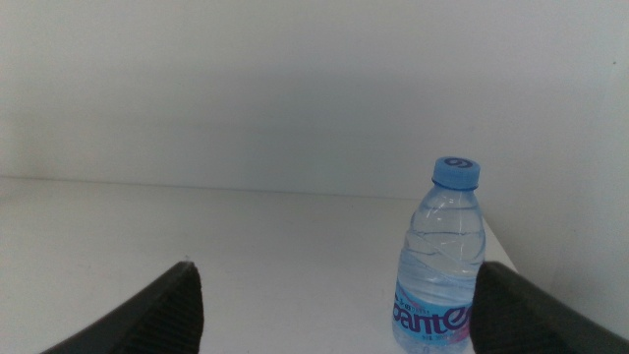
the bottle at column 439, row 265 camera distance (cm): 33
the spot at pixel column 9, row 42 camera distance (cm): 59
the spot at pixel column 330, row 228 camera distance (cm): 56
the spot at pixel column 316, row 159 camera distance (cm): 64
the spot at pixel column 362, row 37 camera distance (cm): 57
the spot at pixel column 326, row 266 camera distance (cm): 48
